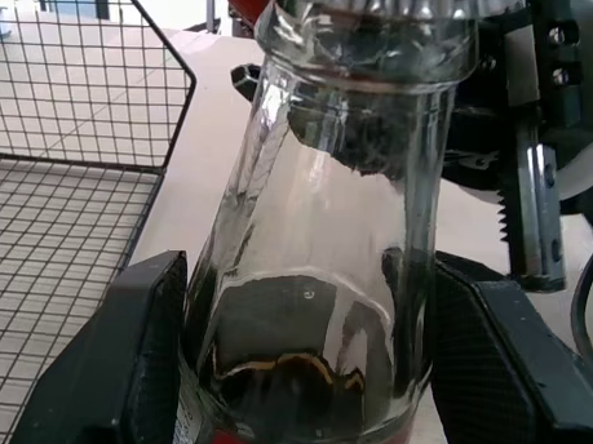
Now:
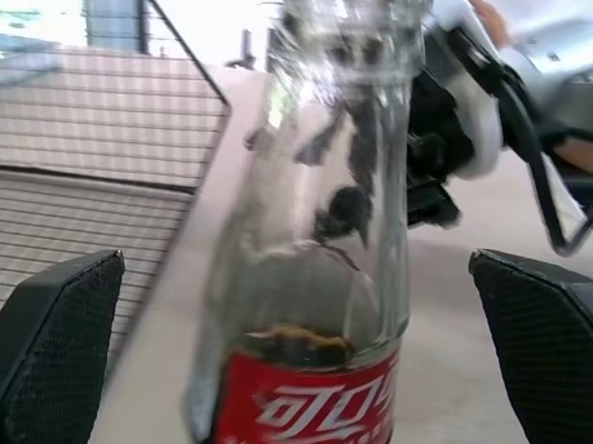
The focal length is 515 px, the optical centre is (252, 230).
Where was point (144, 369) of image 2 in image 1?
hidden
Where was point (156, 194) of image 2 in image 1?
[118, 176]
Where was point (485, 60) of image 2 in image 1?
moved
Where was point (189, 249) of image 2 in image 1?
[154, 237]
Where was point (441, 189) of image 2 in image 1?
moved
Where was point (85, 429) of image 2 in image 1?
on the gripper
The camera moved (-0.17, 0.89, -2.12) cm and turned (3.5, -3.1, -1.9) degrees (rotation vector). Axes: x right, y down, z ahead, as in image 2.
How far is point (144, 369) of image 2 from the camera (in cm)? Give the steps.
Match in image 1: hidden, so can't triangulate
Estimated depth ~ 23.3 cm
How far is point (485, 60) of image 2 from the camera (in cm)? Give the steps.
Match in image 1: it moved, so can't triangulate
Estimated depth ~ 20.6 cm
